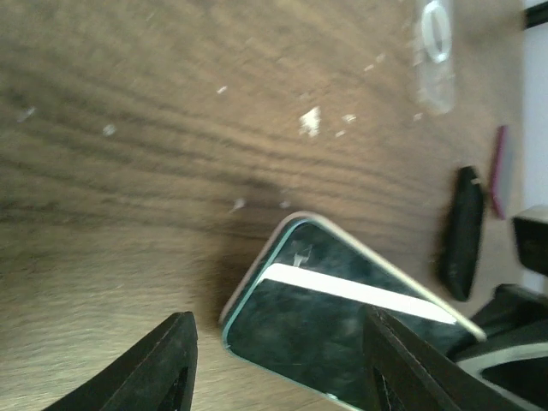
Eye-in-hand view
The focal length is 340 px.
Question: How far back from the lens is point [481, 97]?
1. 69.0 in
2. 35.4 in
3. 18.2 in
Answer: 3.

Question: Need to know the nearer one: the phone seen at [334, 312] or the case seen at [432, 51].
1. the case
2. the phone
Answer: 2.

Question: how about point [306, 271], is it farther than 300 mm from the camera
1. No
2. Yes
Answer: 1.

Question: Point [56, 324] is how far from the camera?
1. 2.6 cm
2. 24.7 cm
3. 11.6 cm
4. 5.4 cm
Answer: 3.

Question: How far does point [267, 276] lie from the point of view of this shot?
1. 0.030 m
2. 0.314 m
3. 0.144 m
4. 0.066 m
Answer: 3.

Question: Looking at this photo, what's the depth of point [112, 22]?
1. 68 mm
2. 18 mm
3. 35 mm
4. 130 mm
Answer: 4.

